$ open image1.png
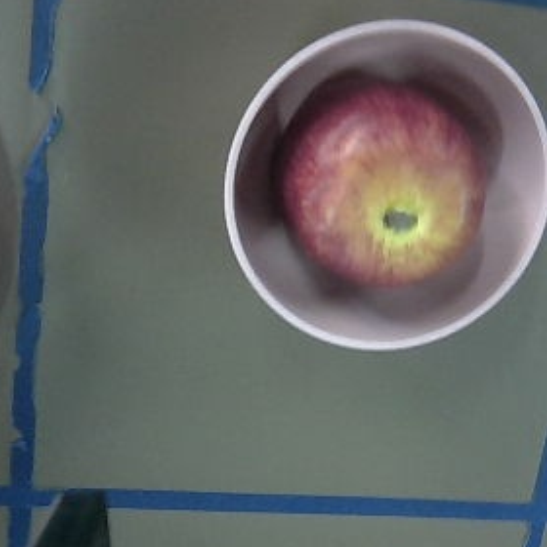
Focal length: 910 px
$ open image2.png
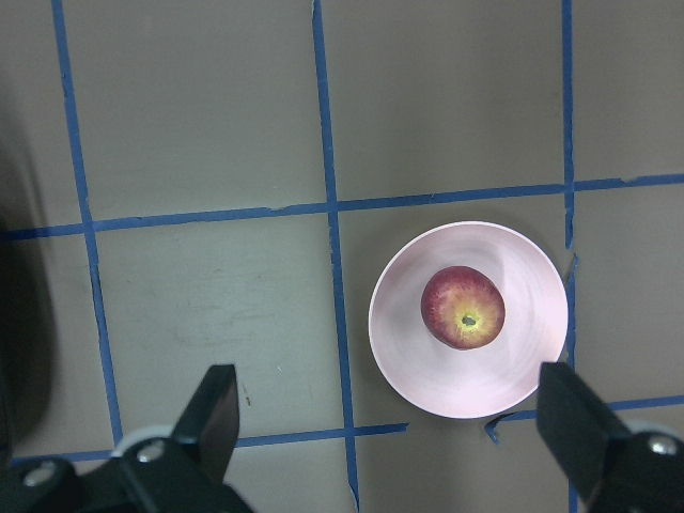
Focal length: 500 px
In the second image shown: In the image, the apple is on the right.
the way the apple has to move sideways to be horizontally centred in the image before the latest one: left.
